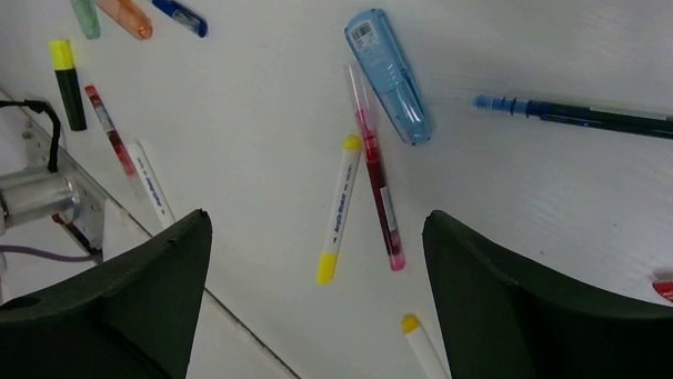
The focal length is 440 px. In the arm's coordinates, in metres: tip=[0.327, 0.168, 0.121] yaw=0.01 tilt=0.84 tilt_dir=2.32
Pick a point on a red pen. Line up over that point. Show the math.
Red pen: pixel (355, 80)
Going straight down, the gripper lands at: (458, 142)
Error right in the image ≈ -0.070 m
Error up in the image ≈ 0.032 m
Image right, in the arm's axes = (cos(yaw), sin(yaw)) = (cos(0.01), sin(0.01)) = (1.000, 0.010)
Image up, in the arm's axes = (-sin(yaw), cos(yaw)) = (-0.010, 1.000)
Move = error right × image right + error up × image up = -0.070 × (1.000, 0.010) + 0.032 × (-0.010, 1.000) = (-0.070, 0.031) m
Target = tip + move = (0.327, 0.168) + (-0.070, 0.031) = (0.257, 0.199) m
Length of the move = √((-0.070)² + 0.031²) = 0.077 m
Lined up to begin with (within 0.02 m)? 0.077 ≥ 0.02, so no
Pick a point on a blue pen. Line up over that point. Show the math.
Blue pen: pixel (180, 13)
Going straight down, the gripper lands at: (458, 142)
Error right in the image ≈ -0.237 m
Error up in the image ≈ 0.076 m
Image right, in the arm's axes = (cos(yaw), sin(yaw)) = (cos(0.01), sin(0.01)) = (1.000, 0.010)
Image up, in the arm's axes = (-sin(yaw), cos(yaw)) = (-0.010, 1.000)
Move = error right × image right + error up × image up = -0.237 × (1.000, 0.010) + 0.076 × (-0.010, 1.000) = (-0.238, 0.074) m
Target = tip + move = (0.327, 0.168) + (-0.238, 0.074) = (0.089, 0.242) m
Length of the move = √((-0.238)² + 0.074²) = 0.249 m
Lined up to begin with (within 0.02 m)? 0.249 ≥ 0.02, so no
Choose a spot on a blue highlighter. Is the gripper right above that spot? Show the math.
Blue highlighter: pixel (373, 41)
Going straight down, the gripper lands at: (458, 142)
Error right in the image ≈ -0.051 m
Error up in the image ≈ 0.057 m
Image right, in the arm's axes = (cos(yaw), sin(yaw)) = (cos(0.01), sin(0.01)) = (1.000, 0.010)
Image up, in the arm's axes = (-sin(yaw), cos(yaw)) = (-0.010, 1.000)
Move = error right × image right + error up × image up = -0.051 × (1.000, 0.010) + 0.057 × (-0.010, 1.000) = (-0.052, 0.056) m
Target = tip + move = (0.327, 0.168) + (-0.052, 0.056) = (0.275, 0.224) m
Length of the move = √((-0.052)² + 0.056²) = 0.076 m
Lined up (within 0.02 m)? 0.076 ≥ 0.02, so no
